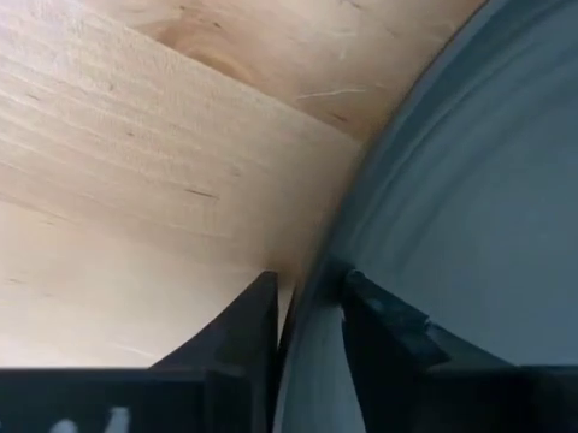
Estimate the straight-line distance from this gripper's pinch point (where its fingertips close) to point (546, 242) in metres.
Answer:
0.071

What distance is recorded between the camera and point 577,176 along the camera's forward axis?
113 millimetres

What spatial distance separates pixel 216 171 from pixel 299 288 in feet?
0.125

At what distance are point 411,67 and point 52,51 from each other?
0.080 metres

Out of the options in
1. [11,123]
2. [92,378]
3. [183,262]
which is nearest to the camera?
[92,378]

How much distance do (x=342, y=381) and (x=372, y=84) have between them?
0.084m

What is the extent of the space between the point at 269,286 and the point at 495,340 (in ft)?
0.260

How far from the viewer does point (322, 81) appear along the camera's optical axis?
9.2 cm

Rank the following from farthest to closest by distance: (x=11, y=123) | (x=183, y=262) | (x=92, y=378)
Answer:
(x=183, y=262), (x=11, y=123), (x=92, y=378)

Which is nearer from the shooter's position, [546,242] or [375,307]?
[375,307]

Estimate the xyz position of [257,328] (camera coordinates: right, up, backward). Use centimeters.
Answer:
(-0.6, -2.1, -7.1)

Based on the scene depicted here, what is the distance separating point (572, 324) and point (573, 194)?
46 mm

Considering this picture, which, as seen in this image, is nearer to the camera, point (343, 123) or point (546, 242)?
point (343, 123)

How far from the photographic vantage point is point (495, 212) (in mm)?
110

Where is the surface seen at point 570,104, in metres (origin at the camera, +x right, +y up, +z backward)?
(0.076, 0.030, -0.107)

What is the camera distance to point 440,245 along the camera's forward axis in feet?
0.359

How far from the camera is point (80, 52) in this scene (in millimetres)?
78

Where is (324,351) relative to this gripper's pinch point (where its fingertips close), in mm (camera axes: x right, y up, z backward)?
(3, -19, -1)

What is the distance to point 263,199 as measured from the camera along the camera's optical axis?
99 millimetres

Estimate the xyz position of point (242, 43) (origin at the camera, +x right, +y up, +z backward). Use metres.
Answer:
(-0.010, 0.038, -0.085)

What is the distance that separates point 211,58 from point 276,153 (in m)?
0.026

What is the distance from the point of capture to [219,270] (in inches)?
4.06

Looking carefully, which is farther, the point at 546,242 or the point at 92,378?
the point at 546,242

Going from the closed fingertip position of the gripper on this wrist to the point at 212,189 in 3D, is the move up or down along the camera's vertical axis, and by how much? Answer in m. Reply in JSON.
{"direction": "up", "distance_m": 0.026}

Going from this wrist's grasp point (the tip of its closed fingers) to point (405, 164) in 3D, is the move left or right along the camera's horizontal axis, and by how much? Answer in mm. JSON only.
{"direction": "right", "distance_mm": 23}

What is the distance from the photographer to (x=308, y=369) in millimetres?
111

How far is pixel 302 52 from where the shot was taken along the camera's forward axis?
3.49 inches
